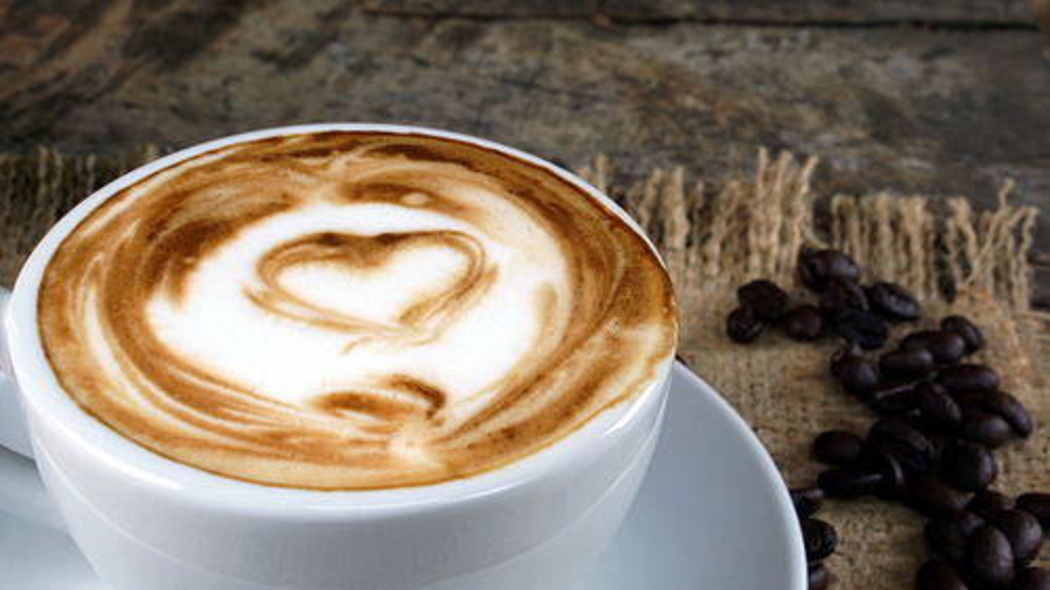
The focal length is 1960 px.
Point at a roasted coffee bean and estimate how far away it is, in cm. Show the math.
Location: (849, 481)
Edge pixels: (817, 483), (880, 481)
Size in the image = sqrt((880 - 817)**2 + (483 - 481)**2) = 63 px
Real size ~ 1.1 cm
Distance from the camera = focal length * real size / size in the image = 1960 * 1.1 / 63 = 34.2 cm
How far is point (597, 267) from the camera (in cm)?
28.0
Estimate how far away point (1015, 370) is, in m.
0.378
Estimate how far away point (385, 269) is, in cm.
27.6
